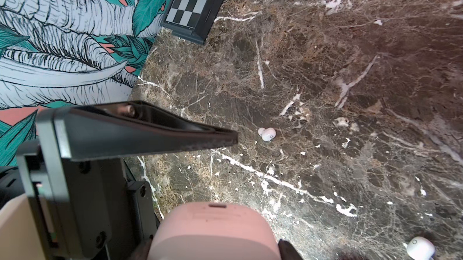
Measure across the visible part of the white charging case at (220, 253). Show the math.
Physical span ≈ 5.5 cm
Edge pixels: (149, 252), (279, 254)
Span in the image = √((279 − 149)² + (254 − 252)²) = 130 px
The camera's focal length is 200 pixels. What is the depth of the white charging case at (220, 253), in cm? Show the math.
Depth = focal length × physical span / span in the image = 200 × 5.5 / 130 = 8.5 cm
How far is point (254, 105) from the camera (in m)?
0.33
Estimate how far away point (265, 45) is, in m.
0.33
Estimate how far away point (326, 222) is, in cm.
24.2
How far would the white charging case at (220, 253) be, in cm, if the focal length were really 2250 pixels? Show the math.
Depth = focal length × physical span / span in the image = 2250 × 5.5 / 130 = 95.2 cm
